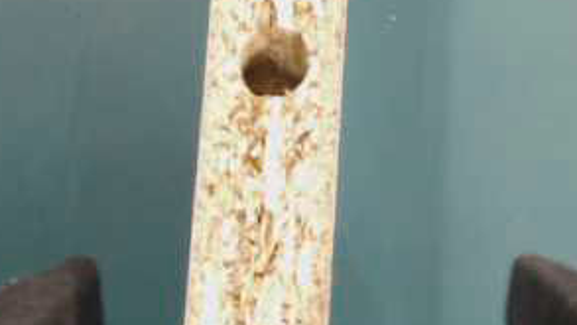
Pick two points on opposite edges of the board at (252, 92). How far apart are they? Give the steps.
Actual span: about 1.5 cm
Opposite edges: (203, 89), (341, 98)
Span in pixels = sqrt((341 - 203)^2 + (98 - 89)^2) = 138 px
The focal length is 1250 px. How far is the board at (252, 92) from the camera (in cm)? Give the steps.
Depth = focal length * actual span / span in pixels = 1250 * 1.5 / 138 = 13.6 cm
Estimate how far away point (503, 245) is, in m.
0.187
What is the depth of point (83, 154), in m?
0.186
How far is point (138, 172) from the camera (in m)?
0.186
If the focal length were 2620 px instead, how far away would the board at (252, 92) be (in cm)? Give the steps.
Depth = focal length * actual span / span in pixels = 2620 * 1.5 / 138 = 28.5 cm
